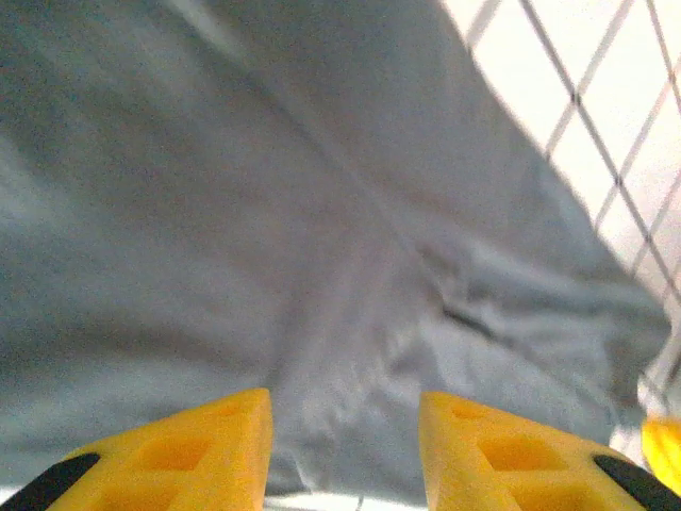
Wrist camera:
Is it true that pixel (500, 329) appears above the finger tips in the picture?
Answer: yes
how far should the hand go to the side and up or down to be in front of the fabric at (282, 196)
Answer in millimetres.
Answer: 25 left / 17 up
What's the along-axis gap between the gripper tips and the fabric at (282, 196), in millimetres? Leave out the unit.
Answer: 100
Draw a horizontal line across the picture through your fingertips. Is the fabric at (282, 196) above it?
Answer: yes
